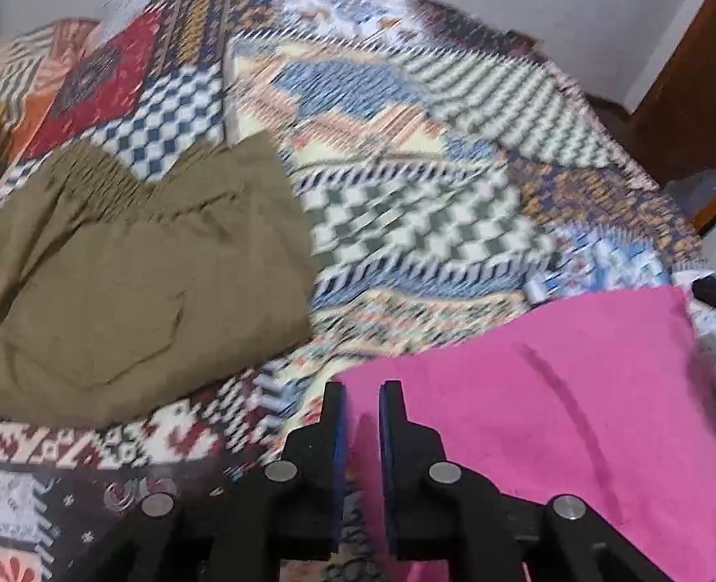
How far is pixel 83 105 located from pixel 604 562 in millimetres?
492

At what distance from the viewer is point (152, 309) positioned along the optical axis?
0.190m

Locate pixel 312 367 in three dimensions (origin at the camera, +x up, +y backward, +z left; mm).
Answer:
(-36, -187, 22)

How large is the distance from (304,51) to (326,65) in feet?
0.227

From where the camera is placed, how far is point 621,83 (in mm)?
1679

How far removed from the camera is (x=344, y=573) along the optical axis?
4.92 inches

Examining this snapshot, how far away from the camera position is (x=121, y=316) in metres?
0.188

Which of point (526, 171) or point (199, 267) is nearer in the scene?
point (199, 267)

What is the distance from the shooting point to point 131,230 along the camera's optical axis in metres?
0.225

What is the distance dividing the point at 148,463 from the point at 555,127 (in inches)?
19.95

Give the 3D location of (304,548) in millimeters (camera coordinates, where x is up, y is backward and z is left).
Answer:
(-47, -63, 10)

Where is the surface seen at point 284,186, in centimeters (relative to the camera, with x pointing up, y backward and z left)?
(7.3, -27.2, 5.2)

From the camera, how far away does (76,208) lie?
0.690 feet

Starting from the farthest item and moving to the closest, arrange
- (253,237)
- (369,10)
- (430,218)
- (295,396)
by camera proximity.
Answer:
1. (369,10)
2. (430,218)
3. (253,237)
4. (295,396)

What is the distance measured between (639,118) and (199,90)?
2.335 m

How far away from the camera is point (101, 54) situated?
35.3cm

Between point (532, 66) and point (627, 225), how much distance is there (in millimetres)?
293

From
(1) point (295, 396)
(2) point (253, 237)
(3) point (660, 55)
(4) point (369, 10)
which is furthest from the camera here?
(3) point (660, 55)

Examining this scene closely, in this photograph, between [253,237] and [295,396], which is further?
[253,237]

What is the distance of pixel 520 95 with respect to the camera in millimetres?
427

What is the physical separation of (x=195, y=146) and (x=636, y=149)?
2.212 m

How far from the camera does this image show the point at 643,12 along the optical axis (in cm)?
123.4

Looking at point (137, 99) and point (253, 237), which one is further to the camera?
point (137, 99)
